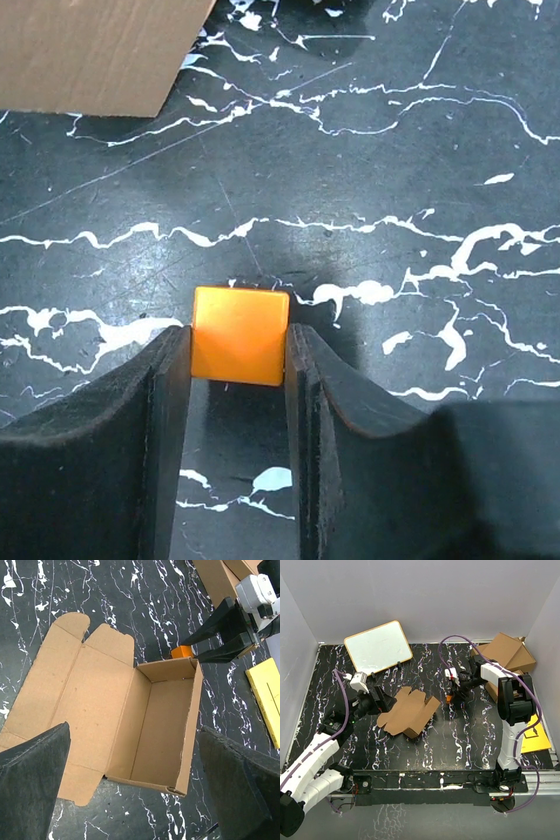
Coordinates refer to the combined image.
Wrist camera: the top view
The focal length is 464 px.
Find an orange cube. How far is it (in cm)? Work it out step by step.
Position in the image: (240, 326)
Opposite edges: (234, 381), (243, 288)
Apparent span = √((243 − 234)² + (381 − 288)²) = 93 px
True span ≈ 2.8 cm
Distance from the camera = focal length × true span ÷ apparent span = 464 × 2.8 ÷ 93 = 14.0 cm
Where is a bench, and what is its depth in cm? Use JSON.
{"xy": [450, 137], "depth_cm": 16.6}
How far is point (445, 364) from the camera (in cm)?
16.5
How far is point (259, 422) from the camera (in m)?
0.17
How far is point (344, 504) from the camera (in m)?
0.06
